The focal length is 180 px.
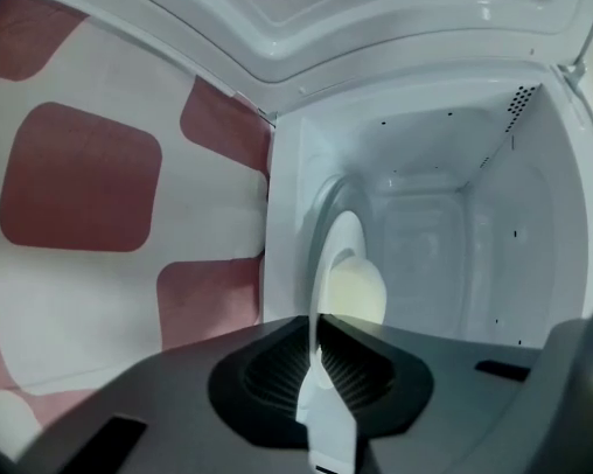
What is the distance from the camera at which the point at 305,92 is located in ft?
0.331

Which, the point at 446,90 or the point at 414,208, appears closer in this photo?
the point at 446,90

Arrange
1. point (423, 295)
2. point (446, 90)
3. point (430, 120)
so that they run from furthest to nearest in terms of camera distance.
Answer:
point (423, 295)
point (430, 120)
point (446, 90)

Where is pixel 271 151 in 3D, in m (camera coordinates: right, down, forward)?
(-0.025, -0.081, 0.155)

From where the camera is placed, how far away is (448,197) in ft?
0.799

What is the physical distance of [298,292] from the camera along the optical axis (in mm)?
117

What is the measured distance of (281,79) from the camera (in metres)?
0.091

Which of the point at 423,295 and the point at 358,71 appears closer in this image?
the point at 358,71

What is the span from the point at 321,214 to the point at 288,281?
0.195ft

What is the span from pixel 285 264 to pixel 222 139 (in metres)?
0.102

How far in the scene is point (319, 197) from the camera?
0.137 metres

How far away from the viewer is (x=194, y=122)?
0.097 m

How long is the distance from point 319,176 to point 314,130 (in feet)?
0.130

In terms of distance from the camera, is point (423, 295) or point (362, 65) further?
point (423, 295)

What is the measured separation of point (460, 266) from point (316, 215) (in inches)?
11.70

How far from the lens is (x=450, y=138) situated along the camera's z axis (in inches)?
5.02

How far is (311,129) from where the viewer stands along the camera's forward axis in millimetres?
126

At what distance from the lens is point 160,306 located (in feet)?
0.283

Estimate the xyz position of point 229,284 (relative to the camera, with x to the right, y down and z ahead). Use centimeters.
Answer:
(-5.0, 3.5, 12.6)

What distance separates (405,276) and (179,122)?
1.218 ft

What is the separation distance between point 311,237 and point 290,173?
0.161ft

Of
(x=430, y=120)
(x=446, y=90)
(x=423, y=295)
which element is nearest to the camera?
(x=446, y=90)

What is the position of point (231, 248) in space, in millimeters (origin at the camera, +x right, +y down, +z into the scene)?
(-48, 9, 128)
